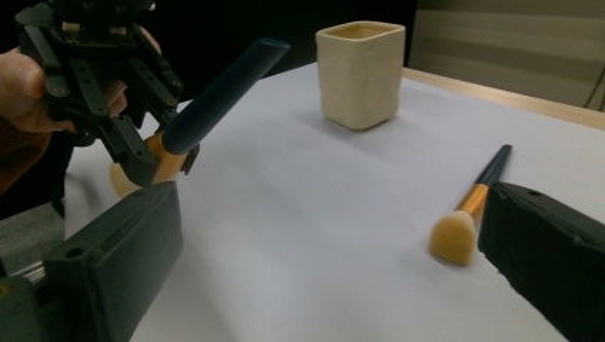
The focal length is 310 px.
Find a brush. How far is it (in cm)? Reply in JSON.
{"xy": [453, 242], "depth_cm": 20.6}
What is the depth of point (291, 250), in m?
0.235
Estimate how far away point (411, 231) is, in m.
0.238
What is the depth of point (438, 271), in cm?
20.7
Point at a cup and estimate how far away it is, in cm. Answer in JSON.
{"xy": [360, 46], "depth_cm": 31.5}
